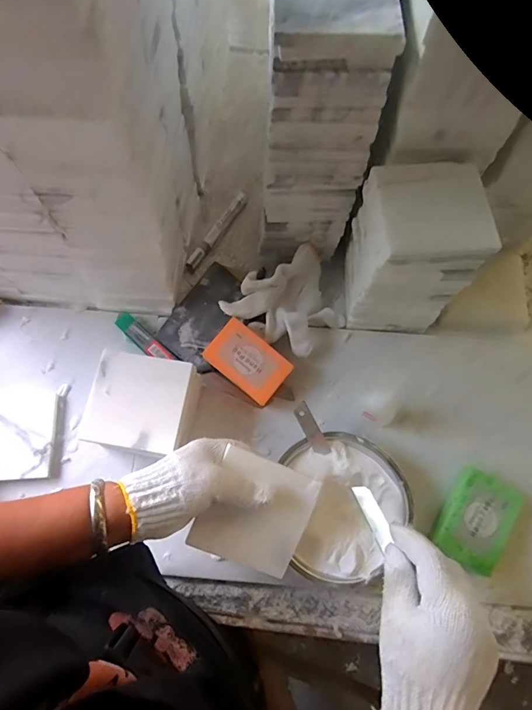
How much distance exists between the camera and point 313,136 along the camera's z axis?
0.411 meters

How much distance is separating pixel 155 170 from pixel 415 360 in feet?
1.201

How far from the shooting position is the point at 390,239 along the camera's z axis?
15.66 inches

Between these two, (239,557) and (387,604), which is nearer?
(387,604)

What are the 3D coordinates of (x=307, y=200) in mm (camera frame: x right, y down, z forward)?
(47, -177, 497)

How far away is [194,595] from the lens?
0.440 m

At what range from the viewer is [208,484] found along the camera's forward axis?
347mm

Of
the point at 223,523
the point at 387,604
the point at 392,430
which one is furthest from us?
the point at 392,430

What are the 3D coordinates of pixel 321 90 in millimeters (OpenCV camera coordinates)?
(47, -228, 376)

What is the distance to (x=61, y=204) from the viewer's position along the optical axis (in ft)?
1.292

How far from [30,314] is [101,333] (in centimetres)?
10.6

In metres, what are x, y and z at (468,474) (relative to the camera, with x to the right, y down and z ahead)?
(0.220, 0.131, 0.463)

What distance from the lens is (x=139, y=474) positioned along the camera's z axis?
0.353 metres

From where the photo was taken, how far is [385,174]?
16.45 inches

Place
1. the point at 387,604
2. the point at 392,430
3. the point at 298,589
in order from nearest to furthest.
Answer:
the point at 387,604 → the point at 298,589 → the point at 392,430

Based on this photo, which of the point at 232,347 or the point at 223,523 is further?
the point at 232,347

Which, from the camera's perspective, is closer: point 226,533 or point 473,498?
point 226,533

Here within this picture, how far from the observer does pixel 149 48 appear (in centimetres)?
36.7

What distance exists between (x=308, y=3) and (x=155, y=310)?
35.1 cm

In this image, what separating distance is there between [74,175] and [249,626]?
18.73 inches

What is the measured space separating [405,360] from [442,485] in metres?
0.152

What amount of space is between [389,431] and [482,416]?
108 millimetres

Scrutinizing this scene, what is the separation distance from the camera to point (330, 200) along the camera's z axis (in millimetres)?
495
